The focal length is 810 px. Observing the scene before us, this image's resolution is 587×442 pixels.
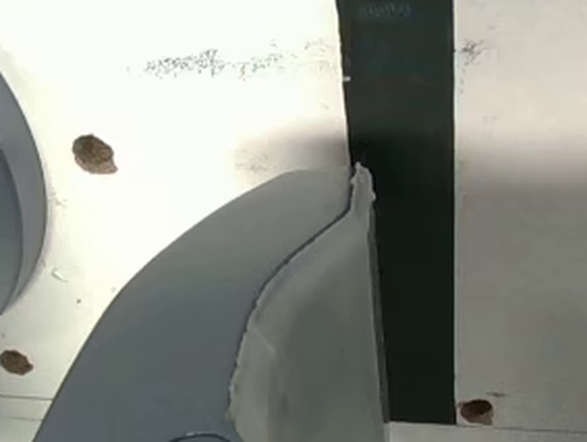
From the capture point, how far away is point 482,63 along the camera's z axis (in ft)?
0.461

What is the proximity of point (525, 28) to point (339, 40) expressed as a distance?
0.032 meters

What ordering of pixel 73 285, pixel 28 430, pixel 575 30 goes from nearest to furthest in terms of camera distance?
pixel 575 30 < pixel 73 285 < pixel 28 430

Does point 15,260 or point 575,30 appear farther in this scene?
point 15,260

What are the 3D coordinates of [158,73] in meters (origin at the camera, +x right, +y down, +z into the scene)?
(-0.025, -0.027, 0.155)

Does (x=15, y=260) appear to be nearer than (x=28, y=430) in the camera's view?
Yes

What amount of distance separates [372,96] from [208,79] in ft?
0.101

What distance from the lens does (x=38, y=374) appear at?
0.210 meters

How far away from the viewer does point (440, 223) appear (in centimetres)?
16.0

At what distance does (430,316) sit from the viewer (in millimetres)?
174

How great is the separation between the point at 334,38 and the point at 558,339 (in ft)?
0.266

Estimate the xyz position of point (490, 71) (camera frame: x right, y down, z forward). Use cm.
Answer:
(3.5, -2.6, 14.1)

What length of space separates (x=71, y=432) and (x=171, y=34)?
0.087m

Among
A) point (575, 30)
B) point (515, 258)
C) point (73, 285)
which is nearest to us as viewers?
point (575, 30)

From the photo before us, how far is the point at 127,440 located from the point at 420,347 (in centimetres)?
11.0

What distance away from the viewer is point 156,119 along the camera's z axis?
0.160 meters

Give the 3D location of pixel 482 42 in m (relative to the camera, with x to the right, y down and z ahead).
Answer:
(0.033, -0.031, 0.138)

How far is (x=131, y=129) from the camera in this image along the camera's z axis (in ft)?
0.535

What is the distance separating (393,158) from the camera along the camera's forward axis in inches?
6.09

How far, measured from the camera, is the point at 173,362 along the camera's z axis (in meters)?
0.088

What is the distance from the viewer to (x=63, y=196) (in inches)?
6.91

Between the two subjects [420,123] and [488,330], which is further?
[488,330]
